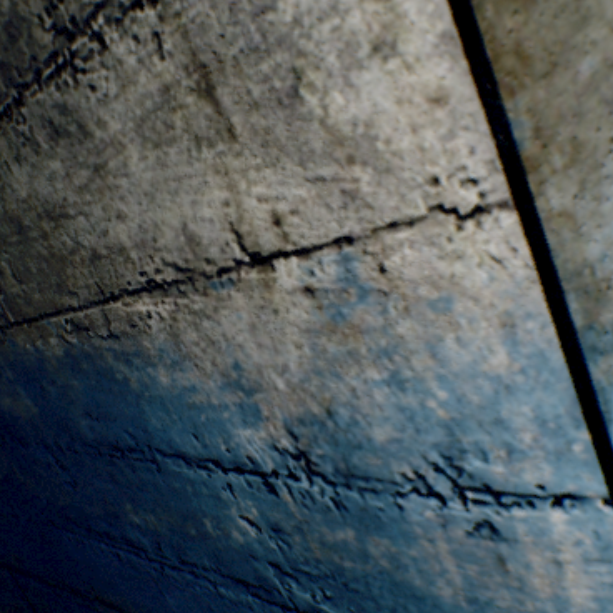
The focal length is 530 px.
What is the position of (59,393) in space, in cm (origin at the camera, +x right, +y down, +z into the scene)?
(-55, 20, 113)

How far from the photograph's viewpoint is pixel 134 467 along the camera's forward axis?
43.3 inches

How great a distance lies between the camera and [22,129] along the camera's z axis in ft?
2.48

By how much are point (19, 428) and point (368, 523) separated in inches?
40.6

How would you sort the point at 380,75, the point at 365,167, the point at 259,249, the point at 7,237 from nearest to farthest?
the point at 380,75
the point at 365,167
the point at 259,249
the point at 7,237

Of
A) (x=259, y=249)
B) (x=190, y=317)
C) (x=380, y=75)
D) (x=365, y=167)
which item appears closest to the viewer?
(x=380, y=75)

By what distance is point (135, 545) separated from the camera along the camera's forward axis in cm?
130

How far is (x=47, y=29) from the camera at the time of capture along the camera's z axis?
0.64 m

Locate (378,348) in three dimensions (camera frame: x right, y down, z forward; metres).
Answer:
(0.08, 0.05, 0.63)

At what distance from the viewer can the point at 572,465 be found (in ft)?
1.98

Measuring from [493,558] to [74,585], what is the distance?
158cm

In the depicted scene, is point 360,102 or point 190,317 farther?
point 190,317

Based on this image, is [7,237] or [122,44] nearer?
[122,44]

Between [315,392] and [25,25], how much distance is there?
0.63 m

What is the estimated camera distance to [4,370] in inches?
48.4

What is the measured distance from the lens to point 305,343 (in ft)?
2.25

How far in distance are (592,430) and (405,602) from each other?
1.41 ft

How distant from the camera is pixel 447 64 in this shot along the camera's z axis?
468 millimetres

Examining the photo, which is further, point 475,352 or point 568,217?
point 475,352

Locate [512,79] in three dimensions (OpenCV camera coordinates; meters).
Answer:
(0.16, -0.18, 0.45)

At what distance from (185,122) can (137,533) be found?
1.04 metres

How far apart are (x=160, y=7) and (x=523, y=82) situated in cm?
37

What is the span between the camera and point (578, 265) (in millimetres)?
501
